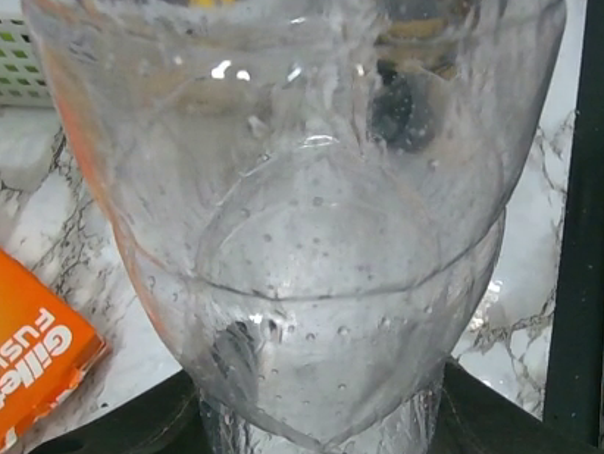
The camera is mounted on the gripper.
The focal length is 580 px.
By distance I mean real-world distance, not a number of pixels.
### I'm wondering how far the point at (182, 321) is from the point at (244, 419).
~0.7 inches

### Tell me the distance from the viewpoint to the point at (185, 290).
~2.6 inches

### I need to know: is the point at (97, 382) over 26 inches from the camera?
no

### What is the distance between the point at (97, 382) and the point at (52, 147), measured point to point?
~6.1 inches

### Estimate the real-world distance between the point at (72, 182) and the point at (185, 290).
~12.1 inches

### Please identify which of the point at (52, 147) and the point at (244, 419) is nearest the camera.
the point at (244, 419)

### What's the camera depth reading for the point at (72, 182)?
~13.8 inches

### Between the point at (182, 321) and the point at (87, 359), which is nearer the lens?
the point at (182, 321)

